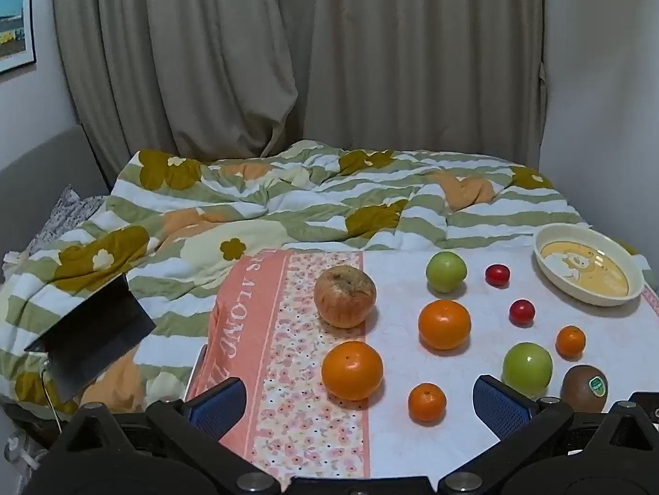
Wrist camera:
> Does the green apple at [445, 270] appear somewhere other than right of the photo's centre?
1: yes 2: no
2
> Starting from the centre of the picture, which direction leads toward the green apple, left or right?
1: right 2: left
1
